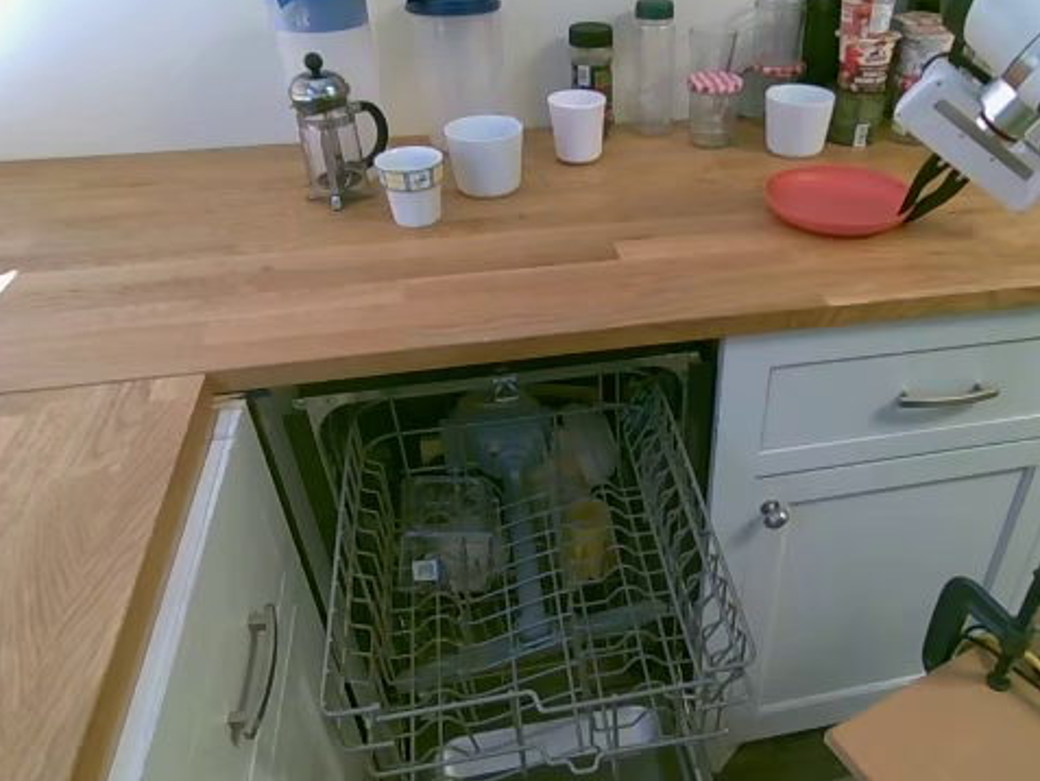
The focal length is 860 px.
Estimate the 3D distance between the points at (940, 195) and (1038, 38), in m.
0.26
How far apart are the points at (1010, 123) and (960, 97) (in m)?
0.06
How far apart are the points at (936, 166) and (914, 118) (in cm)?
6.7
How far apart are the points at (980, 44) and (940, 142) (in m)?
0.17
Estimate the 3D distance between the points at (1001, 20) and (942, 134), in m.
0.18
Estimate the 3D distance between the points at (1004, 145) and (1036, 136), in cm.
4.4
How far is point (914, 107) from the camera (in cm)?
96.8
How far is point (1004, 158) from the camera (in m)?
0.97
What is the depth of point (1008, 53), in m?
0.81
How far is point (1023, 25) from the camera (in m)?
0.79
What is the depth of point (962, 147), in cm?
97.7
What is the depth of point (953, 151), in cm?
98.4
